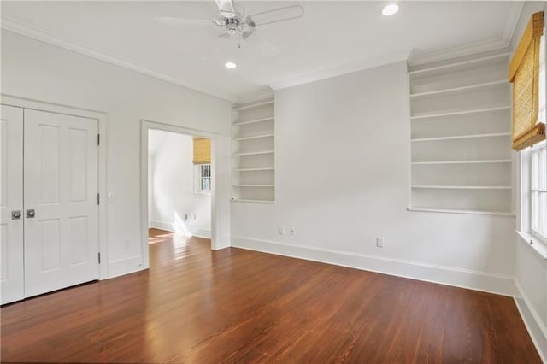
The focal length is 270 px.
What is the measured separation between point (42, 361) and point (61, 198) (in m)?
1.88

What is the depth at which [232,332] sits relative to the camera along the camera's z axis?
7.44 feet

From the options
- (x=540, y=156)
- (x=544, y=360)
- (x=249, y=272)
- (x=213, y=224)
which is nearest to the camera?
(x=544, y=360)

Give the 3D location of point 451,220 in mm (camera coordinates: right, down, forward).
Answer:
(2179, 476, 3297)

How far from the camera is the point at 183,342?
7.04 ft

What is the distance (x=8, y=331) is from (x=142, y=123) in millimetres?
2700

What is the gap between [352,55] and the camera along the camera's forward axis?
3562 mm

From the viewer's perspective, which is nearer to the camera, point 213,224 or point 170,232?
point 213,224

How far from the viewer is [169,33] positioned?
3004mm

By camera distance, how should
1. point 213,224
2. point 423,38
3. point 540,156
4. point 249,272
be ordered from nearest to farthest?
point 540,156, point 423,38, point 249,272, point 213,224

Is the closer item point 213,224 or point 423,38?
point 423,38

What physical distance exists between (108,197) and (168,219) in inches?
146

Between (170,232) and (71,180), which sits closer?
(71,180)

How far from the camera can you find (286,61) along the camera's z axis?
378 centimetres

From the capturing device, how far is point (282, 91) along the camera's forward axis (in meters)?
4.70

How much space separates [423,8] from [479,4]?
0.51 m

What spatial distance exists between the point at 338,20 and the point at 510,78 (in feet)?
6.19

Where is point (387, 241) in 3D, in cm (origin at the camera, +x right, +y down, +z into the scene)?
(157, 82, 370)

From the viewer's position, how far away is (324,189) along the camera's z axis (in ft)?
13.9

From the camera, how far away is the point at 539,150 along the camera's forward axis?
244cm

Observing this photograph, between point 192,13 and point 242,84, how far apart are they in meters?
2.02

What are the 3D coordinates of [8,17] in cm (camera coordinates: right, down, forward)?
(-263, -164, 269)

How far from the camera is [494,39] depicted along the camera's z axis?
311 centimetres
